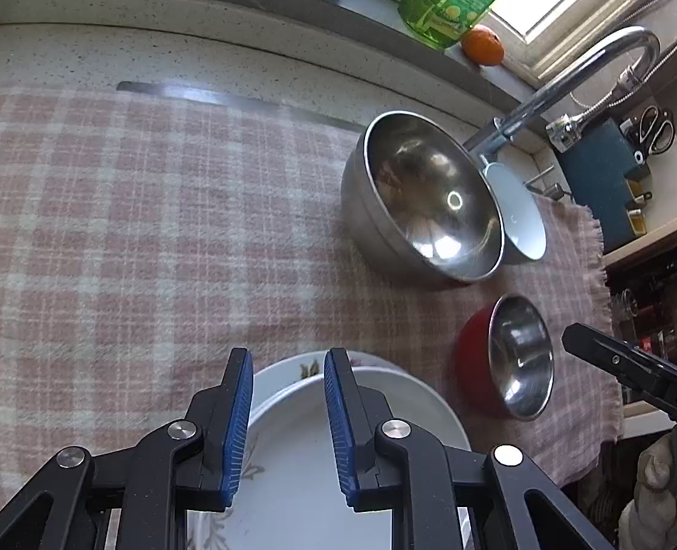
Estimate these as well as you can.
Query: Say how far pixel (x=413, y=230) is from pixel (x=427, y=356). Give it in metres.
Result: 0.103 meters
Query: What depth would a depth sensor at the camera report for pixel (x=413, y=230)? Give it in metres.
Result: 0.278 meters
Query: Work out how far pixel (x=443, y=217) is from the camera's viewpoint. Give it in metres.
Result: 0.300 meters
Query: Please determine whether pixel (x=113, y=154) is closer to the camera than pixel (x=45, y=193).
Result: no
